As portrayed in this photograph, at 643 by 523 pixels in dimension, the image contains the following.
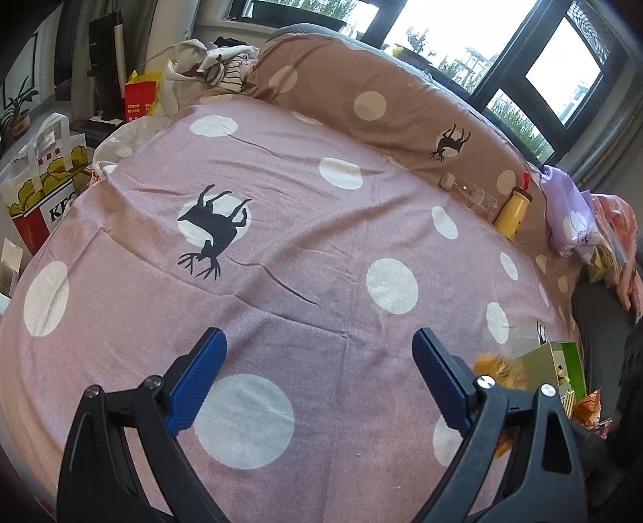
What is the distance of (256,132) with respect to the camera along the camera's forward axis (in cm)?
30.6

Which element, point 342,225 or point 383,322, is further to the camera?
point 342,225

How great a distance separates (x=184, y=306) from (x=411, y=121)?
1.670 feet

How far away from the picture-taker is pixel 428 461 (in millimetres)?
147

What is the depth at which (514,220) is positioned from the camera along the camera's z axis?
1.523 feet

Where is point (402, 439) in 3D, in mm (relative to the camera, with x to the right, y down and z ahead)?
(66, 144, 156)

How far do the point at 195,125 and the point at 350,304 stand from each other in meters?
0.305

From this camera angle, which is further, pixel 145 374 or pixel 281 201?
pixel 281 201

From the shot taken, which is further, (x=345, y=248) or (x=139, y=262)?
(x=345, y=248)

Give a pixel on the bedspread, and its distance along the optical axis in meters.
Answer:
[302, 241], 0.231 meters

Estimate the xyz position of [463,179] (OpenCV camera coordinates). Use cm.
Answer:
(32.1, -19.0, 47.1)

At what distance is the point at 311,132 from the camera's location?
36.4 cm

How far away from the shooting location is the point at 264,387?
0.149 m

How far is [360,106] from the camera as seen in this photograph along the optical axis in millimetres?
421

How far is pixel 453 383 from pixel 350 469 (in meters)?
0.126

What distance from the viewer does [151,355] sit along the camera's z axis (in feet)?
0.414

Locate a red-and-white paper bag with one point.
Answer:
[40, 189]

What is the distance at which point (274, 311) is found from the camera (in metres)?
0.184

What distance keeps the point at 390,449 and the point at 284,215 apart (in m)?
0.235
